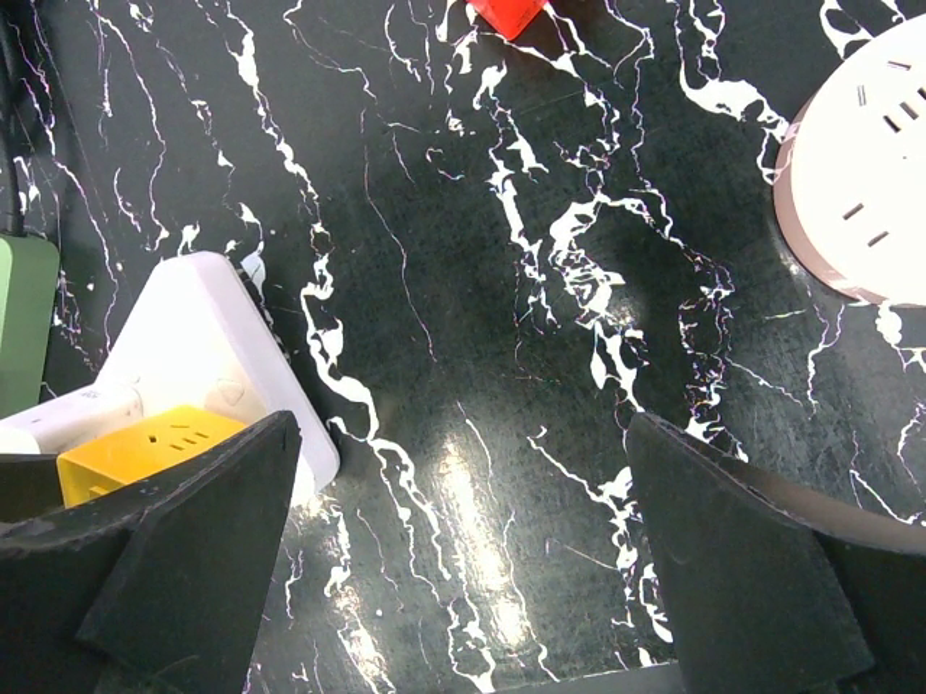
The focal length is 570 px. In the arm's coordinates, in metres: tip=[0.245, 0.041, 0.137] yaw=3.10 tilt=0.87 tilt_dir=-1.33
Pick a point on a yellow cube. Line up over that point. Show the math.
Yellow cube: at (162, 441)
Spot straight below the gripper: (550, 382)
Gap right in the image ≈ -0.146 m
Gap up in the image ≈ -0.020 m
Image right, in the arm's axes = (cos(yaw), sin(yaw)) = (cos(3.10), sin(3.10)) = (-0.999, 0.042)
Image up, in the arm's axes = (-sin(yaw), cos(yaw)) = (-0.042, -0.999)
Move = gap right * image right + gap up * image up = -0.146 * (-0.999, 0.042) + (-0.020) * (-0.042, -0.999) = (0.147, 0.014) m
New position = tip + move = (0.245, 0.041) + (0.147, 0.014) = (0.392, 0.055) m
Length of the move = sqrt(0.147^2 + 0.014^2) = 0.148 m
Lined up to begin with (within 0.02 m)? 0.148 >= 0.02, so no
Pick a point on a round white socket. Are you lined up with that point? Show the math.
Round white socket: at (850, 187)
Spot straight below the gripper: (550, 382)
Gap right in the image ≈ 0.114 m
Gap up in the image ≈ 0.075 m
Image right, in the arm's axes = (cos(yaw), sin(yaw)) = (cos(3.10), sin(3.10)) = (-0.999, 0.042)
Image up, in the arm's axes = (-sin(yaw), cos(yaw)) = (-0.042, -0.999)
Move = gap right * image right + gap up * image up = 0.114 * (-0.999, 0.042) + 0.075 * (-0.042, -0.999) = (-0.117, -0.070) m
New position = tip + move = (0.245, 0.041) + (-0.117, -0.070) = (0.128, -0.029) m
Length of the move = sqrt((-0.117)^2 + (-0.070)^2) = 0.136 m
Lined up (within 0.02 m)? 0.136 >= 0.02, so no
